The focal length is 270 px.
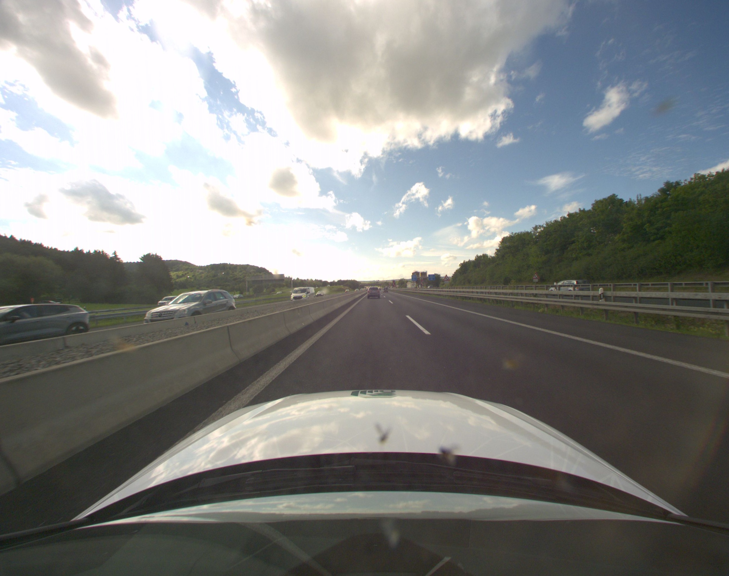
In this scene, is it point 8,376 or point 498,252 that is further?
point 498,252

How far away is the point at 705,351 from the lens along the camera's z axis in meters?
5.83

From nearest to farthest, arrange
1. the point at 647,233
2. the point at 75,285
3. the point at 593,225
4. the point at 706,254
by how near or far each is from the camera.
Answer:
the point at 706,254, the point at 647,233, the point at 593,225, the point at 75,285

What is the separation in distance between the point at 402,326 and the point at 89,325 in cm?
1268

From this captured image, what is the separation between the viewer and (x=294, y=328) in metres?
9.77

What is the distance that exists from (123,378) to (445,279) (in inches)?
1785

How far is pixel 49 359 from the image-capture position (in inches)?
151

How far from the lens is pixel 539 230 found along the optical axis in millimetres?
58132

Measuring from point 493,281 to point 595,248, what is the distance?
32412 millimetres

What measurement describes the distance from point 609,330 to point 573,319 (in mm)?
2981

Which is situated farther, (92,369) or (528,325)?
(528,325)

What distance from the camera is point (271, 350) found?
6.83 m

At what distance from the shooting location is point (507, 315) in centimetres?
1362

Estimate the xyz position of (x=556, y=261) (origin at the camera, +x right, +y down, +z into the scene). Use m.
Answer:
(32.57, -4.35, 47.51)

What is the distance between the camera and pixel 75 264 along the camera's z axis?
7860 cm

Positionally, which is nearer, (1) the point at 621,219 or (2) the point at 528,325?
(2) the point at 528,325

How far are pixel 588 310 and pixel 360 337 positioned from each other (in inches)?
550

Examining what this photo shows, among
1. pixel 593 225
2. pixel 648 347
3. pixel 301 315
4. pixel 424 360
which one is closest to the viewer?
pixel 424 360

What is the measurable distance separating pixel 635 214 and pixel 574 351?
4271 cm

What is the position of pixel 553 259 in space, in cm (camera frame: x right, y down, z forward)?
(3305, -481, 4900)

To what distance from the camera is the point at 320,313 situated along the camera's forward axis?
14.7 metres

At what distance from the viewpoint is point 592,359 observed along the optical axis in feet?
17.8

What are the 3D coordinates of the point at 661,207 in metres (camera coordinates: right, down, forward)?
(34.30, -9.20, 32.11)
